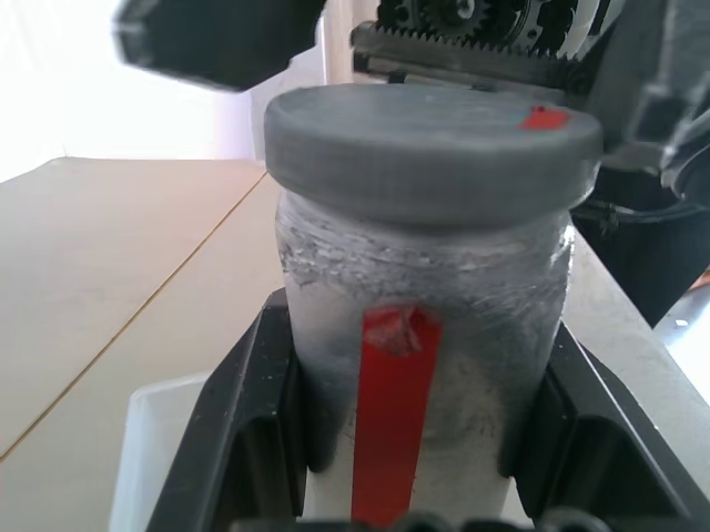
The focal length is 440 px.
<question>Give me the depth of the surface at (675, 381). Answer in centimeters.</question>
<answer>Around 26.7 cm.</answer>
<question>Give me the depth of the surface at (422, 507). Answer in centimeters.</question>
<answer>Around 6.9 cm.</answer>
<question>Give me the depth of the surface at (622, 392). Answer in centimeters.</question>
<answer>Around 6.3 cm.</answer>
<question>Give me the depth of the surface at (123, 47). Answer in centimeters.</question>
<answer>Around 6.8 cm.</answer>
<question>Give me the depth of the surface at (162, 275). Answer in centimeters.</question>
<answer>Around 40.9 cm.</answer>
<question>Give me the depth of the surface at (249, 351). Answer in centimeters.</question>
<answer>Around 6.8 cm.</answer>
